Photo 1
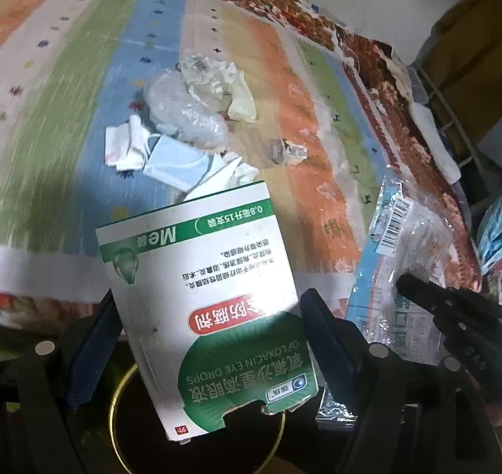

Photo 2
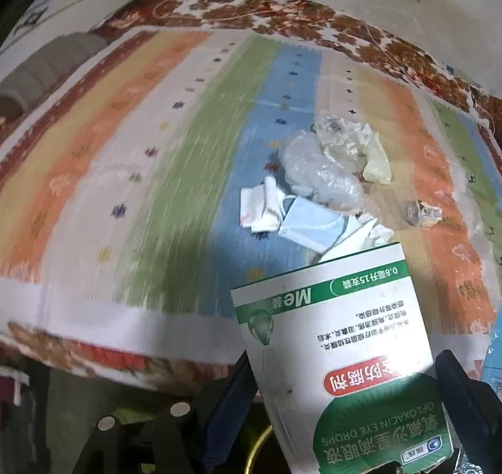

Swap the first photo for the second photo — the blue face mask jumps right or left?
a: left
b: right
b
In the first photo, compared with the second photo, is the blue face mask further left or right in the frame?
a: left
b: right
a
